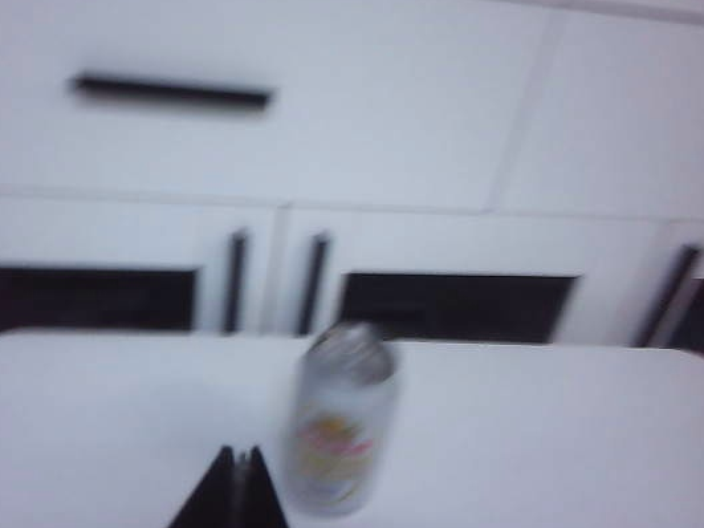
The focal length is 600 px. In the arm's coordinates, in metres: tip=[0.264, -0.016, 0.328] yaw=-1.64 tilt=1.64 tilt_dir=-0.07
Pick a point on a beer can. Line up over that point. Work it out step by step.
Beer can: pixel (345, 418)
Going straight down, the gripper lands: below the image
Error right in the image ≈ 0.057 m
Error up in the image ≈ 0.202 m
Image right, in the arm's axes = (cos(yaw), sin(yaw)) = (cos(-1.64), sin(-1.64)) = (-0.069, -0.998)
Image up, in the arm's axes = (-sin(yaw), cos(yaw)) = (0.998, -0.069)
Move = error right · image right + error up · image up = 0.057 · (-0.069, -0.998) + 0.202 · (0.998, -0.069) = (0.198, -0.071) m
New position = tip + move = (0.264, -0.016) + (0.198, -0.071) = (0.462, -0.087) m
Distance to move = √(0.198² + (-0.071)²) = 0.210 m
Already lined up (within 0.02 m)? 0.210 ≥ 0.02, so no
